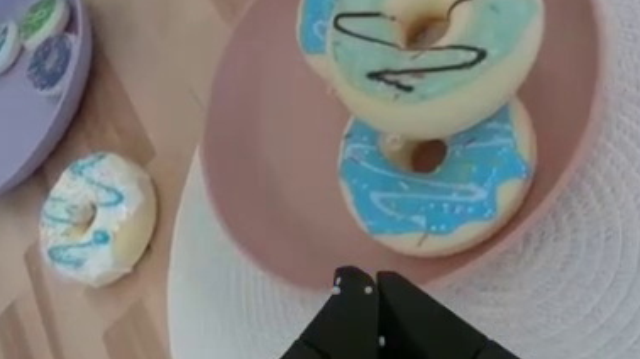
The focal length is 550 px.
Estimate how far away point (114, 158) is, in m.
0.330
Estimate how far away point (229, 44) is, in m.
0.301
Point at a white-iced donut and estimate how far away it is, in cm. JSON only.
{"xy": [424, 88], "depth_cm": 19.1}
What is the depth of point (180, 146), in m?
0.341
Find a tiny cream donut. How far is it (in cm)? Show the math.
Pixel: (100, 210)
Edge pixels: (66, 276), (130, 163)
Size in the image = sqrt((130 - 66)^2 + (276 - 163)^2) = 130 px
Real size ≈ 7.5 cm
Distance from the camera = focal length * real size / size in the image = 550 * 7.5 / 130 = 31.7 cm
